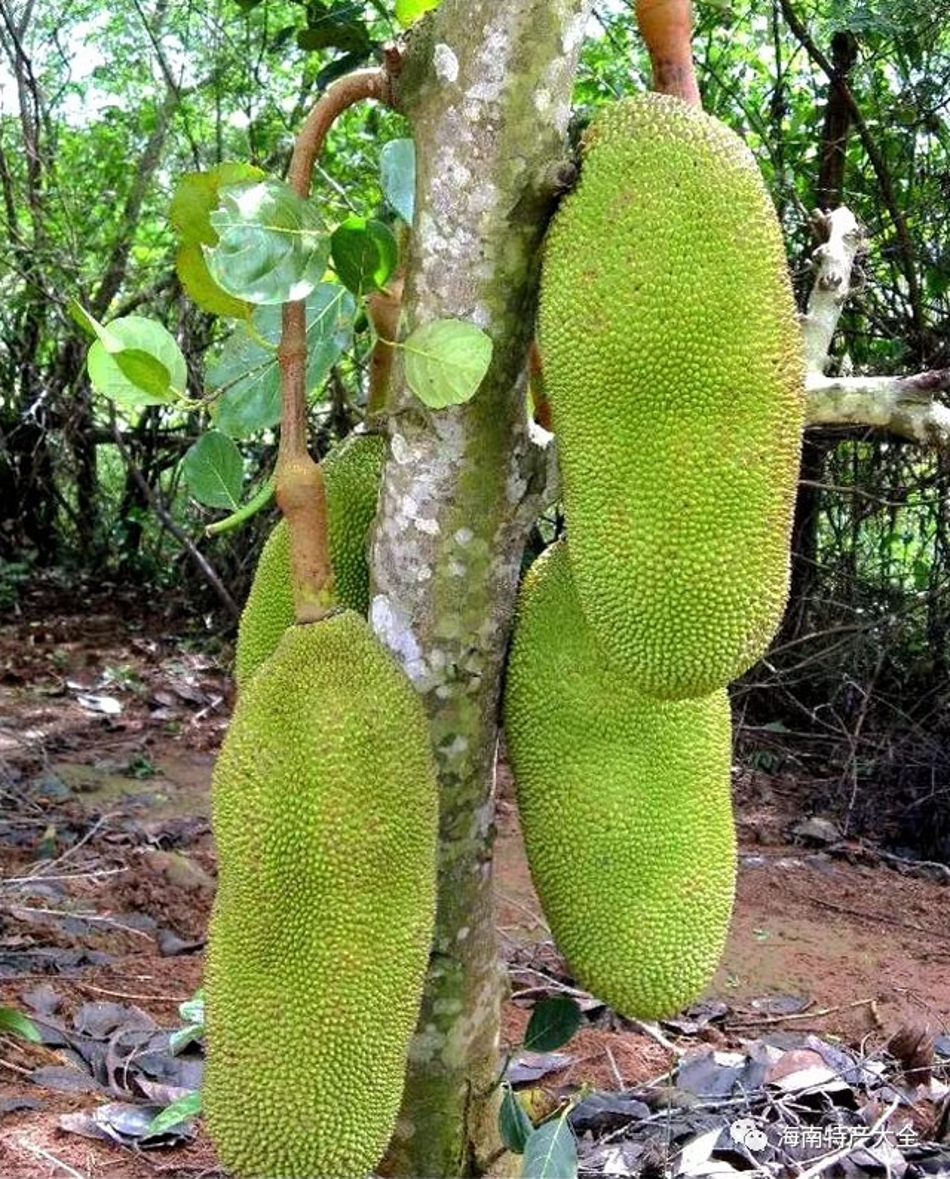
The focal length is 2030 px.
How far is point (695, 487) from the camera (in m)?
1.53
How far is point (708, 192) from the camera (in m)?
1.53
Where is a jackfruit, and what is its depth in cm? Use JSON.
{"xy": [673, 397], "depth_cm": 153.6}
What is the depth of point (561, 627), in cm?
169.6
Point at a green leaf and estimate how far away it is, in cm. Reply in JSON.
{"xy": [260, 363], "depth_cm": 178.6}
